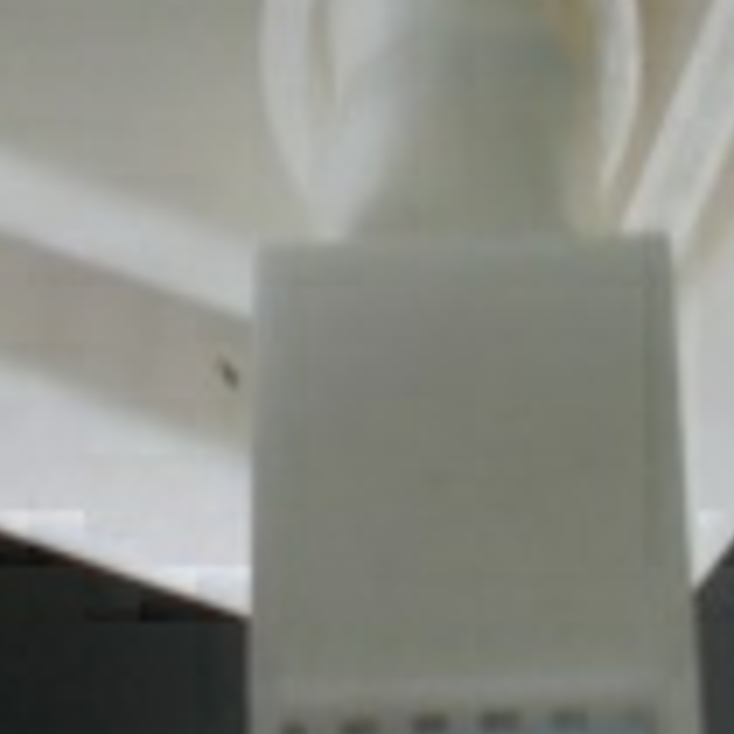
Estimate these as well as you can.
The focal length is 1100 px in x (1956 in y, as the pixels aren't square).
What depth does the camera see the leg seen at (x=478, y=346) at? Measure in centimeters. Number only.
7.3

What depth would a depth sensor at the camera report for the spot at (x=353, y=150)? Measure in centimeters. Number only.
8.4

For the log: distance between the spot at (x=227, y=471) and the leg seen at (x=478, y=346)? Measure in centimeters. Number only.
5.4

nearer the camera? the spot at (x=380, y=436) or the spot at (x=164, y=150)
spot at (x=380, y=436)

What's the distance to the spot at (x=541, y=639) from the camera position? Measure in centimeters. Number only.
7.0

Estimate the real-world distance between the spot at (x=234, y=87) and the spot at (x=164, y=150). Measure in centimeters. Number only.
0.8

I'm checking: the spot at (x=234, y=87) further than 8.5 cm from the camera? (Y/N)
Y

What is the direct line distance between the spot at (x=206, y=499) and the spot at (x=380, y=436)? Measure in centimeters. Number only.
5.5

